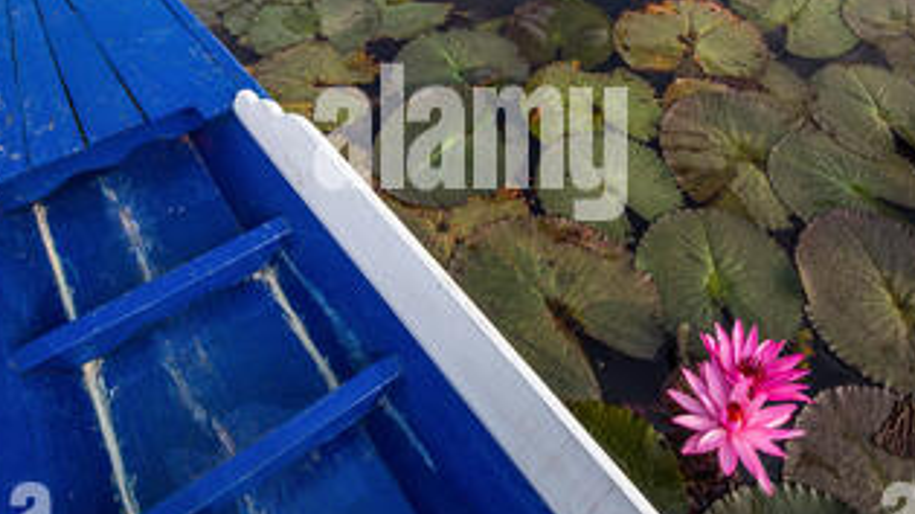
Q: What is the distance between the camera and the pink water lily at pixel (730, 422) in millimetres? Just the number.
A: 762
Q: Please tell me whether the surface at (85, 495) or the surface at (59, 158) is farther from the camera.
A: surface at (59, 158)
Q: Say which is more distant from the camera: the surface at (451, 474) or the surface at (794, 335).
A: surface at (794, 335)
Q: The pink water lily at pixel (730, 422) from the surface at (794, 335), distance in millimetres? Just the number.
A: 364
